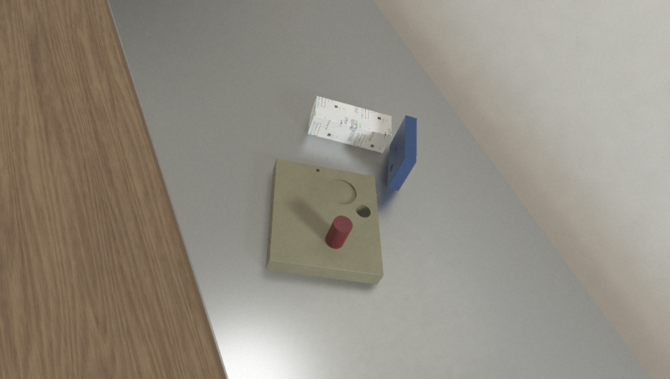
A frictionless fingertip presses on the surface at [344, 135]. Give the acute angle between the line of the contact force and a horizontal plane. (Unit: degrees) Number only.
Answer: 0
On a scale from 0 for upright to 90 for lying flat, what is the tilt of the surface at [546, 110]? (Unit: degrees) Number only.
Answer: 0
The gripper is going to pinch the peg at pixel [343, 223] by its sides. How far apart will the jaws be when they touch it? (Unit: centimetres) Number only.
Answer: 2.7
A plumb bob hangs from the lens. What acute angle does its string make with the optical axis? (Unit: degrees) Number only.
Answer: 42
